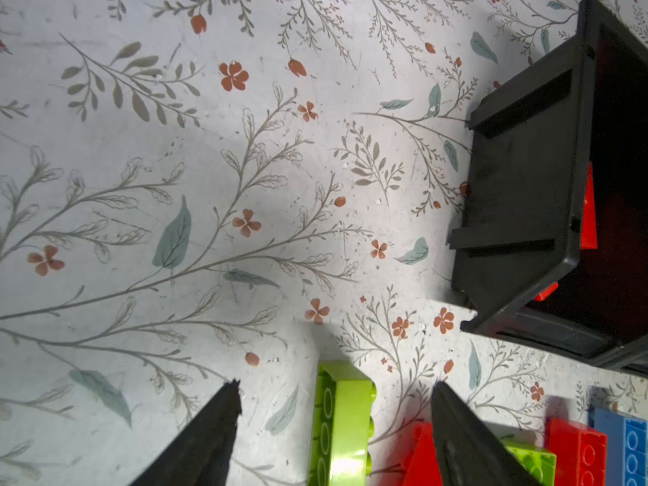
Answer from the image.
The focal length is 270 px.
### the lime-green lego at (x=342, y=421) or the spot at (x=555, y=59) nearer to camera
the lime-green lego at (x=342, y=421)

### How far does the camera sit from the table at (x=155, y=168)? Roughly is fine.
141 millimetres

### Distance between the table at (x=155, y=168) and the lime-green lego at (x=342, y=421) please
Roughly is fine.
147 millimetres

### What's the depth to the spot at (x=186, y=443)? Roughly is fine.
69 millimetres

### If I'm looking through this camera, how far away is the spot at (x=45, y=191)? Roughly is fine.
127 millimetres

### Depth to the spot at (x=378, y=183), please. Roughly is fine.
181 millimetres

